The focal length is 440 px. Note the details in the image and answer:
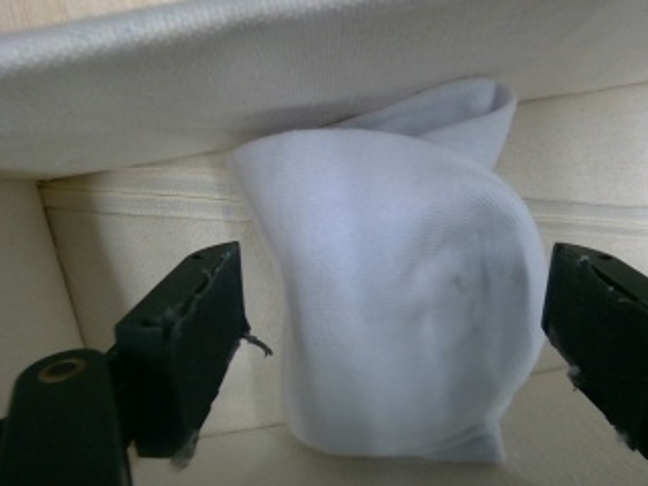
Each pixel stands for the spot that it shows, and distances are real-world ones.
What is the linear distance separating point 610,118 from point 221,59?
0.142 metres

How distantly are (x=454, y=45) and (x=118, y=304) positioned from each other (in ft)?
0.441

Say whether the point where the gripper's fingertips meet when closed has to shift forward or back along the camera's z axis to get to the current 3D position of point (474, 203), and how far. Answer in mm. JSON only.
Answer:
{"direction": "back", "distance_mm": 17}

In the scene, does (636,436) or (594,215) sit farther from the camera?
(594,215)

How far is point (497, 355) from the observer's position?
0.105 meters

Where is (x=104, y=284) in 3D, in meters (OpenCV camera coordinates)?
(-0.074, 0.014, 0.155)

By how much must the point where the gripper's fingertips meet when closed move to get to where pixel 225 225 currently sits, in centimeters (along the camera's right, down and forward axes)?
(-5.0, -1.2, 4.2)

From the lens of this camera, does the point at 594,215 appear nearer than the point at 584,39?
No

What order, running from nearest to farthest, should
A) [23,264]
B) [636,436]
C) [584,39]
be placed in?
[636,436] < [584,39] < [23,264]

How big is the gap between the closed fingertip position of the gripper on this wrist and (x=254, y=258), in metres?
0.060

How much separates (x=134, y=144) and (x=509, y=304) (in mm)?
101

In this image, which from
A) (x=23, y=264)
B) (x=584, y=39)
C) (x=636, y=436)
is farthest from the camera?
(x=23, y=264)

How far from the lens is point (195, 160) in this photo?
0.149m

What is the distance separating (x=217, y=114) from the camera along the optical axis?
0.100 meters

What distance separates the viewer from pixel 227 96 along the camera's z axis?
0.285 ft

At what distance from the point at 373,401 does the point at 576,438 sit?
0.345 feet

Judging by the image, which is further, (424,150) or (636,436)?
(424,150)

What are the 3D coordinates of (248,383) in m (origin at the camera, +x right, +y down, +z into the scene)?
(-0.027, 0.051, 0.161)

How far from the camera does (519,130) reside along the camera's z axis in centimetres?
14.9

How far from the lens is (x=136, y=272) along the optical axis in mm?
155

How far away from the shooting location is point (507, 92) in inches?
3.77

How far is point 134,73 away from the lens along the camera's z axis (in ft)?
0.219

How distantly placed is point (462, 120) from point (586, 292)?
1.81 inches

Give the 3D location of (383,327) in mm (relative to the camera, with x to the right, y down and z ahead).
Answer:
(14, 19, 100)

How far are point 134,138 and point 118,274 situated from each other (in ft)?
0.206

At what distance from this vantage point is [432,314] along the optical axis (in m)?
0.101

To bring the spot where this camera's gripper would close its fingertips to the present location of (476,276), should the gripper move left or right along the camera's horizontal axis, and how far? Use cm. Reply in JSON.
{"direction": "right", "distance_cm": 1.9}
